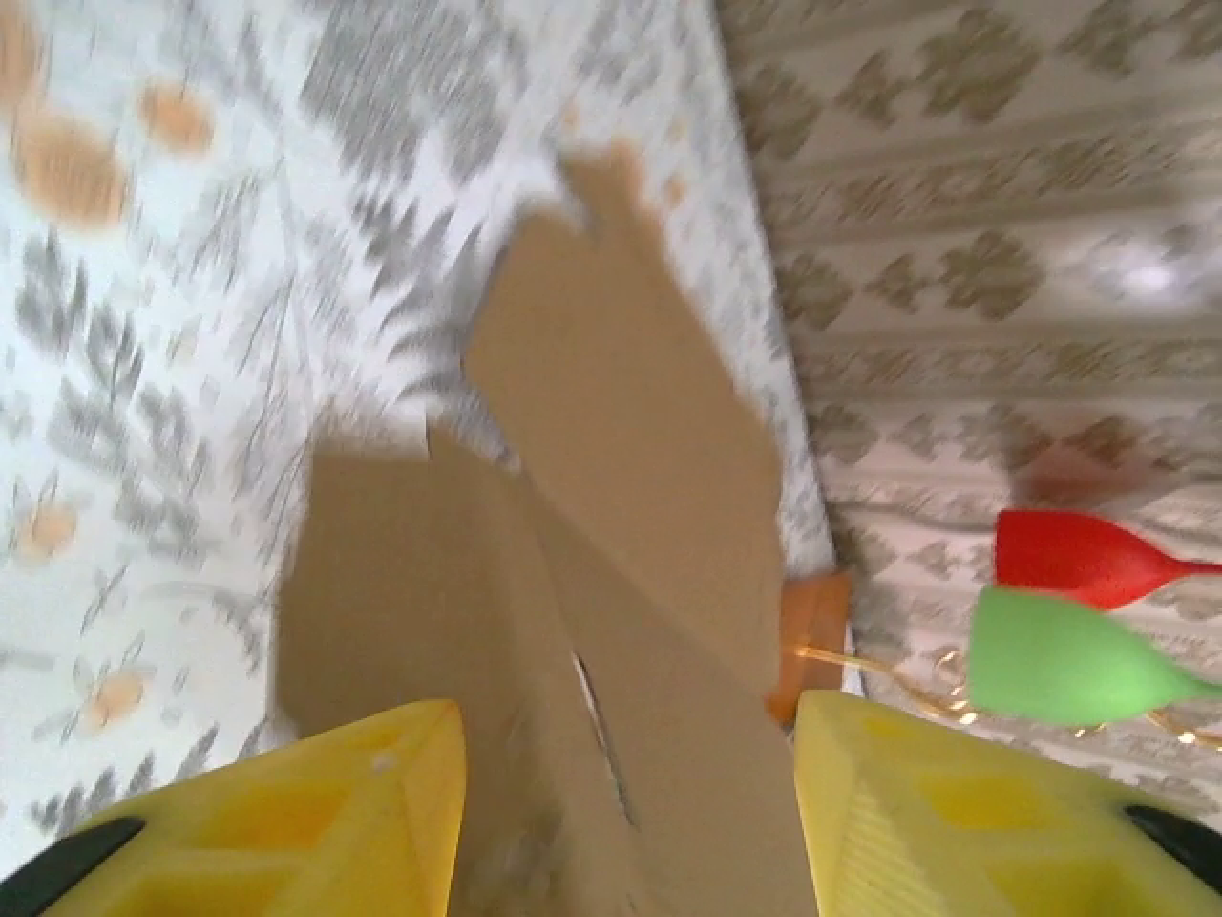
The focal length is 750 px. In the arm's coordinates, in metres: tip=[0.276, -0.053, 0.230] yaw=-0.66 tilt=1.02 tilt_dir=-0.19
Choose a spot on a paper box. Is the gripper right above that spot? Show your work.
Paper box: at (548, 597)
Spot straight below the gripper: (34, 563)
Gap right in the image ≈ 0.230 m
Gap up in the image ≈ -0.056 m
Image right, in the arm's axes = (cos(yaw), sin(yaw)) = (cos(-0.66), sin(-0.66)) = (0.790, -0.613)
Image up, in the arm's axes = (-sin(yaw), cos(yaw)) = (0.613, 0.790)
Move = gap right × image right + gap up × image up = 0.230 × (0.790, -0.613) + (-0.056) × (0.613, 0.790) = (0.147, -0.185) m
Goal = tip + move = (0.276, -0.053) + (0.147, -0.185) = (0.423, -0.238) m
Distance to move = √(0.147² + (-0.185)²) = 0.236 m
Lined up (within 0.02 m)? 0.236 ≥ 0.02, so no
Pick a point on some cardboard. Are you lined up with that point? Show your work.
Cardboard: at (596, 367)
Spot straight below the gripper: (34, 563)
Gap right in the image ≈ 0.266 m
Gap up in the image ≈ 0.068 m
Image right, in the arm's axes = (cos(yaw), sin(yaw)) = (cos(-0.66), sin(-0.66)) = (0.790, -0.613)
Image up, in the arm's axes = (-sin(yaw), cos(yaw)) = (0.613, 0.790)
Move = gap right × image right + gap up × image up = 0.266 × (0.790, -0.613) + 0.068 × (0.613, 0.790) = (0.252, -0.109) m
Goal = tip + move = (0.276, -0.053) + (0.252, -0.109) = (0.528, -0.162) m
Distance to move = √(0.252² + (-0.109)²) = 0.275 m
Lined up (within 0.02 m)? 0.275 ≥ 0.02, so no
